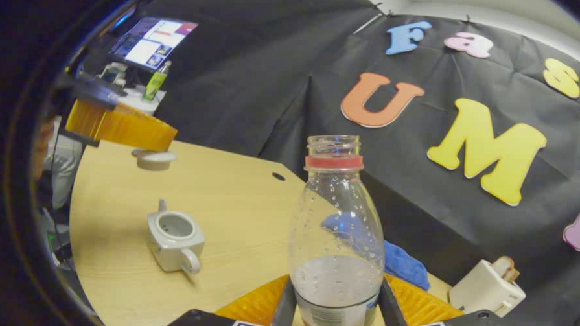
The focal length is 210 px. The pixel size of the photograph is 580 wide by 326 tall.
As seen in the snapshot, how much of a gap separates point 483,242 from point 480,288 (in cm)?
22.2

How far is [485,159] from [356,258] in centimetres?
70.5

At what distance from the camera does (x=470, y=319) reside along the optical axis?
0.04 meters

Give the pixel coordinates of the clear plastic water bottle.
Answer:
(336, 251)

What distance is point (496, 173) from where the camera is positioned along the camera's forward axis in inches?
17.01

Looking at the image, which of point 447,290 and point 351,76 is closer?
point 447,290

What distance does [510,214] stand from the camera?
1.168 feet

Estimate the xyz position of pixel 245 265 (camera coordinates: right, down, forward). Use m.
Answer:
(-0.069, 0.154, 0.260)

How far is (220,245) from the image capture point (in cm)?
28.3

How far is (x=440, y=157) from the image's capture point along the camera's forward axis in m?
0.58

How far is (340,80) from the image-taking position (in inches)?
33.32

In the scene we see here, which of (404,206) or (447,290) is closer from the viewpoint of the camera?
(447,290)

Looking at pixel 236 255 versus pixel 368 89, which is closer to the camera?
pixel 236 255

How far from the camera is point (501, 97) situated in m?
0.47

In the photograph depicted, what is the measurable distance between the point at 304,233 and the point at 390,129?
0.72 m

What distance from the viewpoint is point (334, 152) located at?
0.10 meters

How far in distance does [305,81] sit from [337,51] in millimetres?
231

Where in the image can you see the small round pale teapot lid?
[155,159]

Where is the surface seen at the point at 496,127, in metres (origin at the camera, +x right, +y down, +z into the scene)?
(0.672, -0.188, 0.464)

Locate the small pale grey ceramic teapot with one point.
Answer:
(174,238)
